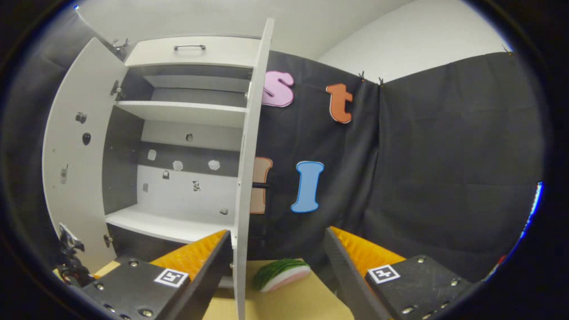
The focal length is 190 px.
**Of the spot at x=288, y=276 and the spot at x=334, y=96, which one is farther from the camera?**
spot at x=334, y=96

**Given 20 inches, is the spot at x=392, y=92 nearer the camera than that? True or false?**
false

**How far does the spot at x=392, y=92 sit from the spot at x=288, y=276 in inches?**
53.4

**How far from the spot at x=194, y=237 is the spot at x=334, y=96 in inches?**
41.4

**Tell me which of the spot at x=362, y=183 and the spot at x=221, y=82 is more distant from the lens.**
spot at x=362, y=183

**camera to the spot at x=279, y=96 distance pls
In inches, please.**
34.6

